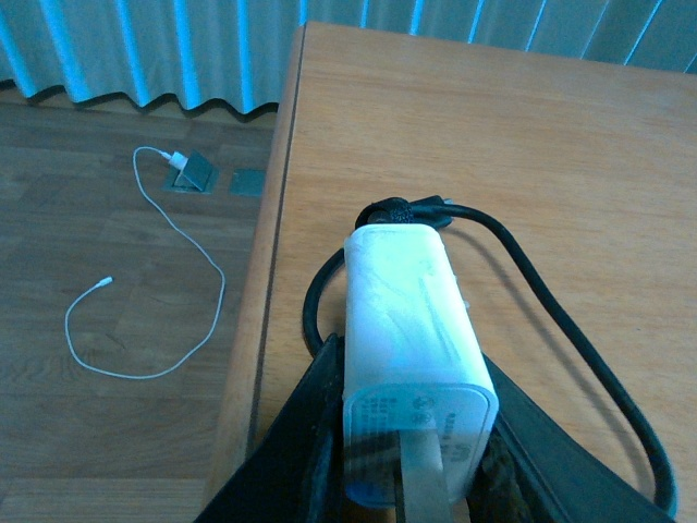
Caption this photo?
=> Gripper holding a white power adapter
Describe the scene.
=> A gripper holds a white power adapter above a wooden tabletop, with a black cable looped behind it. To the left, a white cable lies on a wood-look floor, with one end at a floor outlet. A bluish, wavy curtain or panel runs along the back.
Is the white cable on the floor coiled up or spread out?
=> It is spread out in a loose curve.
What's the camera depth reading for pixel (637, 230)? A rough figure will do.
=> 20 centimetres from the camera.
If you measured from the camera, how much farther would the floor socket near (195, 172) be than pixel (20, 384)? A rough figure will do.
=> About 46 centimetres.
